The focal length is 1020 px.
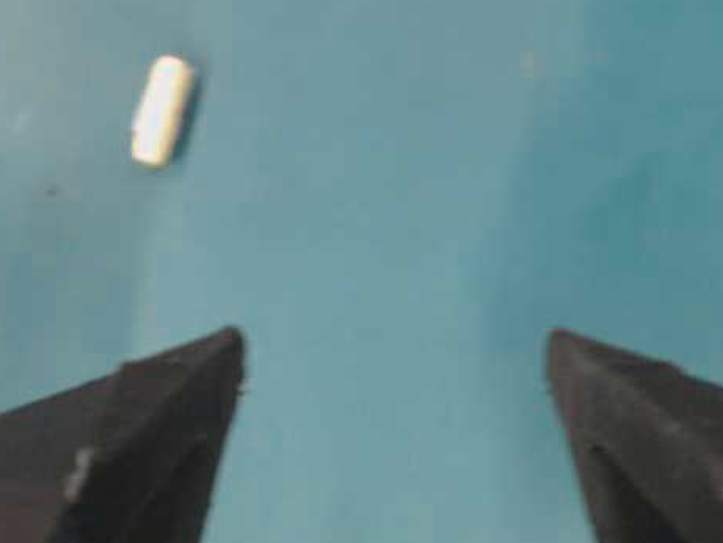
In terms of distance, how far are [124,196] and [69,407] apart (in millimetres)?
142

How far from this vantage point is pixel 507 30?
24.9cm

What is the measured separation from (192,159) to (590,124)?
96 millimetres

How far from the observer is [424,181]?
0.804 feet

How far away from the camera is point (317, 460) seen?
0.239 metres

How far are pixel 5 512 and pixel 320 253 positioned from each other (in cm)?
16.5

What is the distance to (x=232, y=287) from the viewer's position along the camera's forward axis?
242mm

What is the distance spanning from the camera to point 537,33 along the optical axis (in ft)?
0.817

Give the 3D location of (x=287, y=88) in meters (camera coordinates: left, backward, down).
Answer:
(0.018, -0.246, -0.044)

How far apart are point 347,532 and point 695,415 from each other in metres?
0.145

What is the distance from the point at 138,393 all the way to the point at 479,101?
0.154 m

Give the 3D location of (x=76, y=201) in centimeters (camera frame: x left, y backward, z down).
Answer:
(6.7, -24.3, -1.6)

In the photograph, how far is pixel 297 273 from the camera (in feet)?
0.796

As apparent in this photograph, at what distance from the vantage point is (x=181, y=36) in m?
0.246

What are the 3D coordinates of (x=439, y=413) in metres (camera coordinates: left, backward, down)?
(-0.019, -0.240, 0.034)

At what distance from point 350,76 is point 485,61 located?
1.29 inches

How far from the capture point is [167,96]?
240mm

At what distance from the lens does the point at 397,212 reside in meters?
0.244
